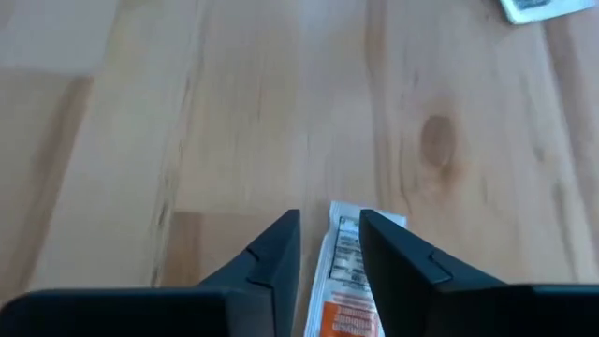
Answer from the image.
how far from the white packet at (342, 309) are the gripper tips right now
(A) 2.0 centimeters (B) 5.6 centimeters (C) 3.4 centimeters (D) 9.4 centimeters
(C) 3.4 centimeters
